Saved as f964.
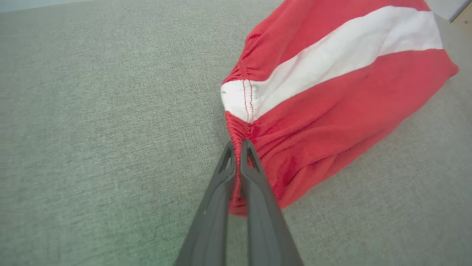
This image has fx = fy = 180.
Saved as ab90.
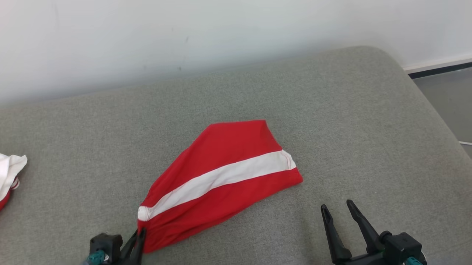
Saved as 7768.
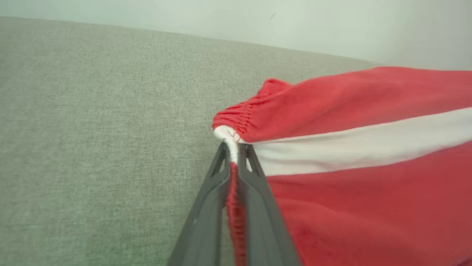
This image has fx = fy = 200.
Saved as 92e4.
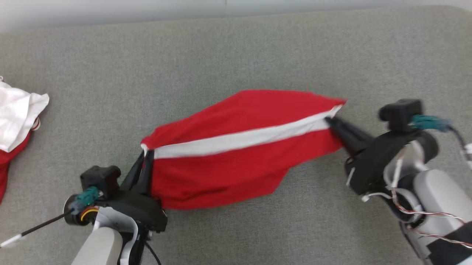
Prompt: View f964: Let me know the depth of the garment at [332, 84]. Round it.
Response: 12 cm

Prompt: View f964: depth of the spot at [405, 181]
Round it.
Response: 14 cm

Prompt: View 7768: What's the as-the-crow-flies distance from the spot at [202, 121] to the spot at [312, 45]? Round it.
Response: 49 cm

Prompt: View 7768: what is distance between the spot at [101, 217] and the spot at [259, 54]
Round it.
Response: 25 cm

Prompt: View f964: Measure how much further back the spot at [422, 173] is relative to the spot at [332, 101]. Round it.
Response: 2 cm

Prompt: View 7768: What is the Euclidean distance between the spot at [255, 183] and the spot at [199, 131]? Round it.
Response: 9 cm

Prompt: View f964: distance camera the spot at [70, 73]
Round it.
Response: 15 cm

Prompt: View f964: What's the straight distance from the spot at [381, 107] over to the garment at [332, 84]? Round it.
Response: 5 cm

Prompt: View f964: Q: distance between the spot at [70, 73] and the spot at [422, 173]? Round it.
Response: 31 cm

